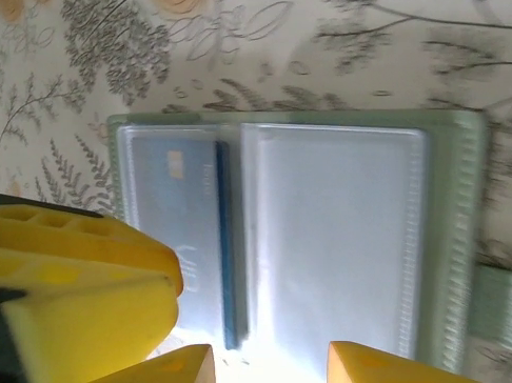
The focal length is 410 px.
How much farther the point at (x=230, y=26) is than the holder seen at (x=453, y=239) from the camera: four centimetres.
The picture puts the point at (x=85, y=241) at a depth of twelve centimetres.
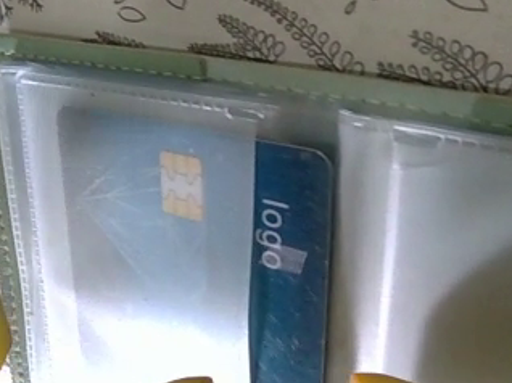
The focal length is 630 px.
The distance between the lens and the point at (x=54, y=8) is twelve centimetres.
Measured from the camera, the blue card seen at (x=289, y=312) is eleven centimetres away.
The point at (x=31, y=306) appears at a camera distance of fifteen centimetres.
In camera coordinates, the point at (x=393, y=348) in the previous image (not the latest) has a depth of twelve centimetres.
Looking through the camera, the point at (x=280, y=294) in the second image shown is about eleven centimetres away.
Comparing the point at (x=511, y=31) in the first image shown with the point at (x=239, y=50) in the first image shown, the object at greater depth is the point at (x=239, y=50) in the first image shown.
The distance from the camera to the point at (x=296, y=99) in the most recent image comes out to ten centimetres.
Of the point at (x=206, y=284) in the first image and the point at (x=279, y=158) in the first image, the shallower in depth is the point at (x=279, y=158) in the first image.
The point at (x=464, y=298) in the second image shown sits nine centimetres from the camera.
